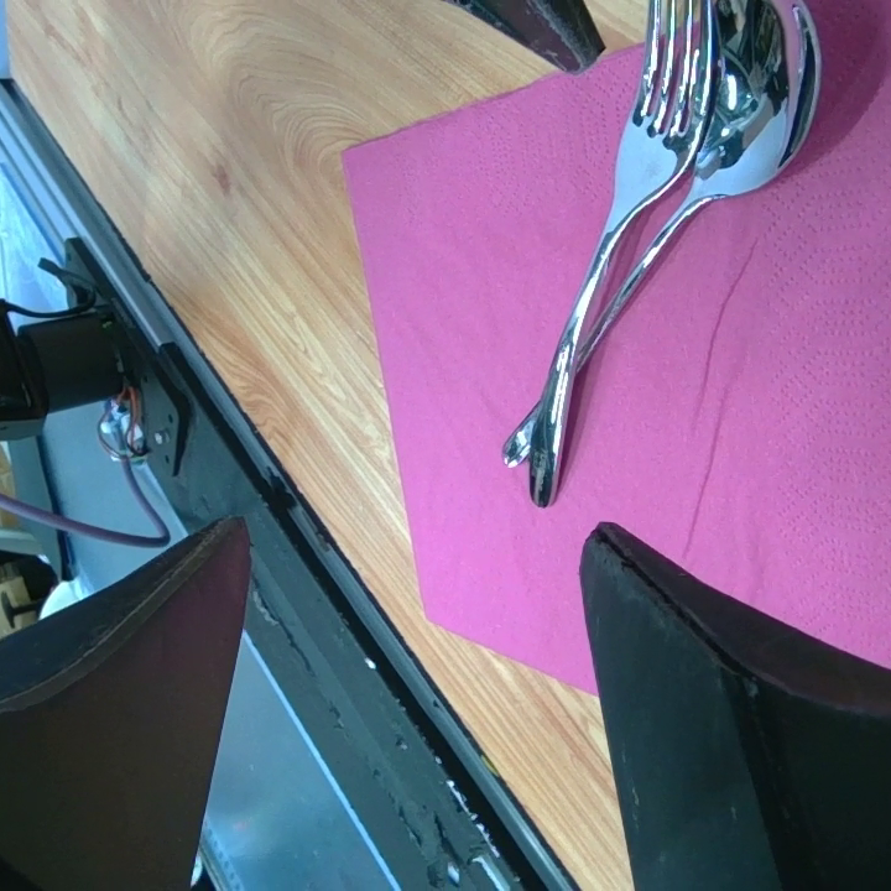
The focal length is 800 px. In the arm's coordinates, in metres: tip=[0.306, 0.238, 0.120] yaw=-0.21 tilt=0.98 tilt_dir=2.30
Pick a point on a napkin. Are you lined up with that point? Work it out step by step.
Napkin: at (739, 449)
Spot straight below the gripper: (717, 412)
Error right in the image ≈ 0.007 m
Error up in the image ≈ -0.009 m
Image right, in the arm's axes = (cos(yaw), sin(yaw)) = (cos(-0.21), sin(-0.21)) = (0.978, -0.208)
Image up, in the arm's axes = (-sin(yaw), cos(yaw)) = (0.208, 0.978)
Move = error right · image right + error up · image up = 0.007 · (0.978, -0.208) + (-0.009) · (0.208, 0.978) = (0.005, -0.010) m
New position = tip + move = (0.306, 0.238) + (0.005, -0.010) = (0.311, 0.228) m
Distance to move = √(0.005² + (-0.010)²) = 0.011 m
Lined up (within 0.02 m)? 0.011 < 0.02, so yes
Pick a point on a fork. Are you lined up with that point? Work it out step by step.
Fork: at (662, 137)
Spot straight below the gripper: (717, 412)
Error right in the image ≈ -0.018 m
Error up in the image ≈ 0.069 m
Image right, in the arm's axes = (cos(yaw), sin(yaw)) = (cos(-0.21), sin(-0.21)) = (0.978, -0.208)
Image up, in the arm's axes = (-sin(yaw), cos(yaw)) = (0.208, 0.978)
Move = error right · image right + error up · image up = -0.018 · (0.978, -0.208) + 0.069 · (0.208, 0.978) = (-0.003, 0.071) m
New position = tip + move = (0.306, 0.238) + (-0.003, 0.071) = (0.303, 0.309) m
Distance to move = √((-0.003)² + 0.071²) = 0.071 m
Lined up (within 0.02 m)? 0.071 ≥ 0.02, so no
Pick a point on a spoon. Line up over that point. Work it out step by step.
Spoon: at (766, 97)
Spot straight below the gripper: (717, 412)
Error right in the image ≈ 0.013 m
Error up in the image ≈ 0.076 m
Image right, in the arm's axes = (cos(yaw), sin(yaw)) = (cos(-0.21), sin(-0.21)) = (0.978, -0.208)
Image up, in the arm's axes = (-sin(yaw), cos(yaw)) = (0.208, 0.978)
Move = error right · image right + error up · image up = 0.013 · (0.978, -0.208) + 0.076 · (0.208, 0.978) = (0.029, 0.072) m
New position = tip + move = (0.306, 0.238) + (0.029, 0.072) = (0.335, 0.310) m
Distance to move = √(0.029² + 0.072²) = 0.078 m
Lined up before moving (within 0.02 m)? 0.078 ≥ 0.02, so no
